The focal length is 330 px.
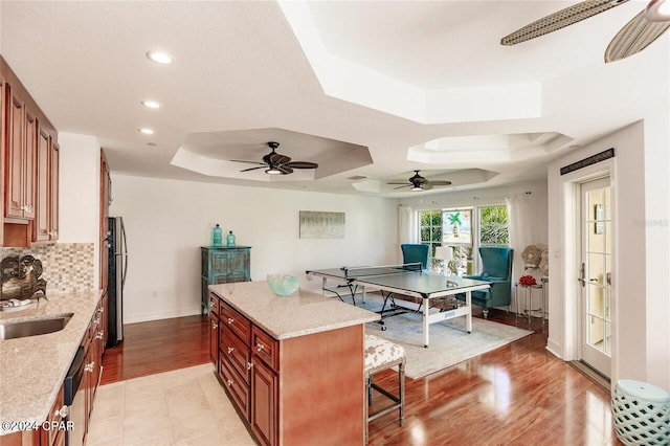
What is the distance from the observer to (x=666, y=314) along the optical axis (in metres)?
2.46

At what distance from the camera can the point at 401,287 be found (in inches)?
167

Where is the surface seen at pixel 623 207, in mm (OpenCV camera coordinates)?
(2454, -129, 2783)

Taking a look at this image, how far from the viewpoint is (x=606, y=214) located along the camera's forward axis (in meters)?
3.31

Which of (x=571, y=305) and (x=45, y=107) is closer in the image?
(x=45, y=107)

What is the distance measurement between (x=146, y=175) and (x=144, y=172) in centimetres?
29

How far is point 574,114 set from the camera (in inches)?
99.7

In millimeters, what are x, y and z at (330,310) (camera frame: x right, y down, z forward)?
(-33, 617, 2309)

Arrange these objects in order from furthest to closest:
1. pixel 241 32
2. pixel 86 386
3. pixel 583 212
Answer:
pixel 583 212
pixel 86 386
pixel 241 32

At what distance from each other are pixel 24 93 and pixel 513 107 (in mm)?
3296

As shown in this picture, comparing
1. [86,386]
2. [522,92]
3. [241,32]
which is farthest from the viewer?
[522,92]

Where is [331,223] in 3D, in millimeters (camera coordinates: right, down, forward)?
(-82, 12, 7309)

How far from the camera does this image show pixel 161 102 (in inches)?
89.3

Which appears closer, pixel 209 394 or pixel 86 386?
pixel 86 386

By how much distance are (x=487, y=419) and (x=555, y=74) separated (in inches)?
102

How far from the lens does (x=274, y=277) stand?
9.28 ft

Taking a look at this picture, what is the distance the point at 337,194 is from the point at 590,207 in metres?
4.73

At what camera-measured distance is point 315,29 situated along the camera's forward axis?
1.82 m

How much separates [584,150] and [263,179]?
4446 millimetres

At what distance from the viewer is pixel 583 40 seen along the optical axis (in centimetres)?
189

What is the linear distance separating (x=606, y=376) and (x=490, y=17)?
351 centimetres

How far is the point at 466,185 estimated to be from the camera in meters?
6.00

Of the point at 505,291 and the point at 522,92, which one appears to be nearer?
the point at 522,92
